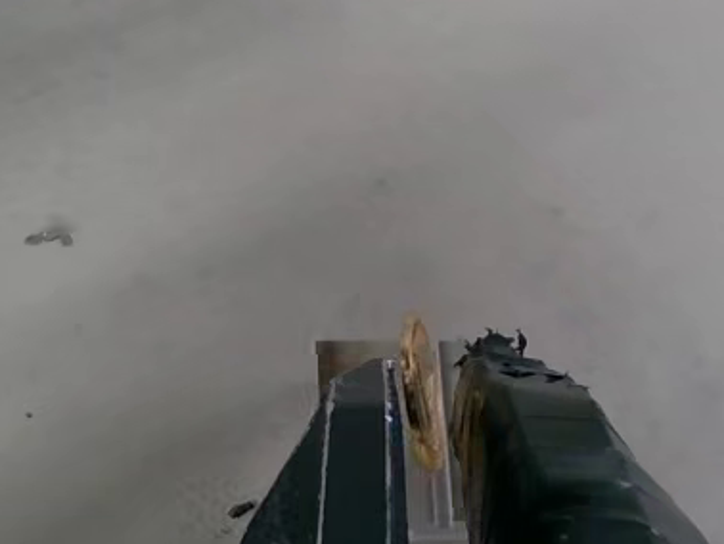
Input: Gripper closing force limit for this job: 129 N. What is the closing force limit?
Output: The closing force limit is 129 N.
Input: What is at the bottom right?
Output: It is a dark gripper finger with a ragged, torn-looking tip.
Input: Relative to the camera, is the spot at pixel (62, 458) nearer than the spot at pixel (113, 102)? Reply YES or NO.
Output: YES
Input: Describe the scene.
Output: A gripper with two dark jaws reaches in from the bottom of the view over a plain grey surface. A thin, golden-brown round item is seen edge-on between the jaws. A few small bits of debris or marks are scattered on the left side of the surface.
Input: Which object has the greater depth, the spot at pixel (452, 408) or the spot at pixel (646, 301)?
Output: the spot at pixel (646, 301)
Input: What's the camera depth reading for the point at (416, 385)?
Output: ~0.105 meters
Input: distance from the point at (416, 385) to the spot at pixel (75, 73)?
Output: ~0.104 meters
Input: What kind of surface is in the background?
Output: A plain, smooth grey surface.
